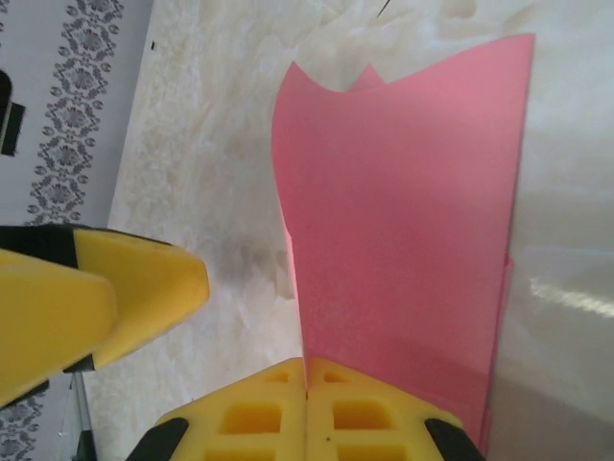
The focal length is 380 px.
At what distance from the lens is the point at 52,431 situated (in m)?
0.56

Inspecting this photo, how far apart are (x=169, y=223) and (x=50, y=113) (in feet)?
1.17

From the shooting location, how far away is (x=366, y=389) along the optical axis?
7.3 cm

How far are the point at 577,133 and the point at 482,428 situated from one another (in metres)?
0.07

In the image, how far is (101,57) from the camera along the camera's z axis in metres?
0.54

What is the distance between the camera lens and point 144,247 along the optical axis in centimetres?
14.0

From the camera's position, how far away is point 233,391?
2.88 inches

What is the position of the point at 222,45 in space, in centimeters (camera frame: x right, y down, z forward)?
(-6.5, -14.3, 28.4)

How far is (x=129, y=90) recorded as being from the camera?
566mm

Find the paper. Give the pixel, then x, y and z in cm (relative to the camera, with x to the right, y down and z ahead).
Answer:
(403, 221), at (3.0, -0.4, 12.0)

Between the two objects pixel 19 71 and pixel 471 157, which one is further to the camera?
pixel 19 71

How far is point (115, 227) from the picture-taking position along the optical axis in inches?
19.47

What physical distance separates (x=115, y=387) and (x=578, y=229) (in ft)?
1.33

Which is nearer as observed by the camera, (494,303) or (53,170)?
(494,303)

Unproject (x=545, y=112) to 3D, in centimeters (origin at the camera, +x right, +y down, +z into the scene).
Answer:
(5.9, -3.0, 9.3)

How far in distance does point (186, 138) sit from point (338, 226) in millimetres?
224

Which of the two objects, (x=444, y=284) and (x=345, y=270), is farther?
(x=345, y=270)

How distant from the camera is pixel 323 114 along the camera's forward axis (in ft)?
0.51
